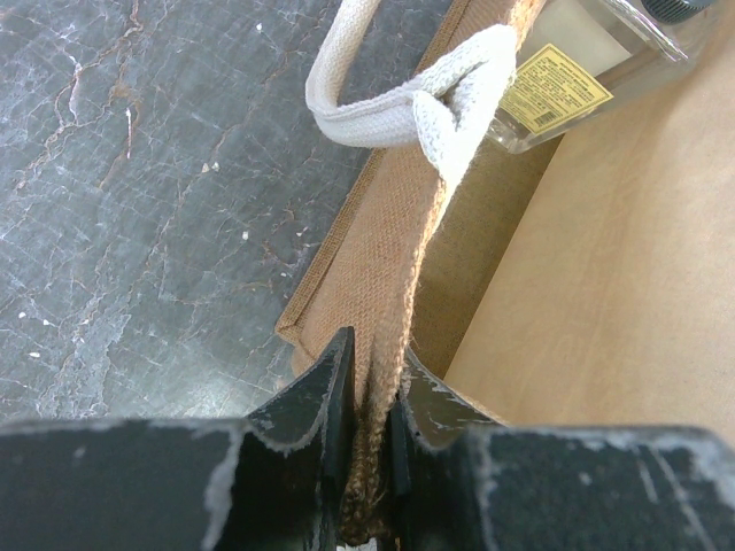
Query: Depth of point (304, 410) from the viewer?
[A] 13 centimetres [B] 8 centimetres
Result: B
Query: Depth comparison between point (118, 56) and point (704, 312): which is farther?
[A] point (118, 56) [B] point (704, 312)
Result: A
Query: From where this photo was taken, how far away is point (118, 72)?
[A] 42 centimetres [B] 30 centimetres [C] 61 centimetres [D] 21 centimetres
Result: B
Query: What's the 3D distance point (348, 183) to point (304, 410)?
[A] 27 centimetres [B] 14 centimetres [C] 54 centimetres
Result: A
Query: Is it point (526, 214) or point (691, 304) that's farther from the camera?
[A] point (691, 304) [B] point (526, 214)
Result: B
